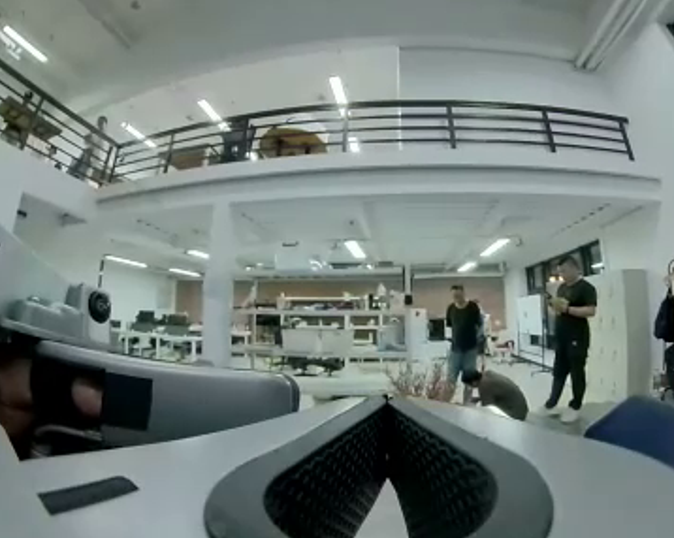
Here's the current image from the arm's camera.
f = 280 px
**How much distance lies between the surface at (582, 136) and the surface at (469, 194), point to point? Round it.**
About 1.9 metres

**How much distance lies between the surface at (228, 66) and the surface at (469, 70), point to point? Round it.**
About 3.6 metres

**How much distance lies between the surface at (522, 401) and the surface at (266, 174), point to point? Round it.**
About 3.4 metres

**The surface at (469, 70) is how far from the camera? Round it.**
About 3.1 metres

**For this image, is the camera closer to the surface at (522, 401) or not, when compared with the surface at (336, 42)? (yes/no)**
Yes

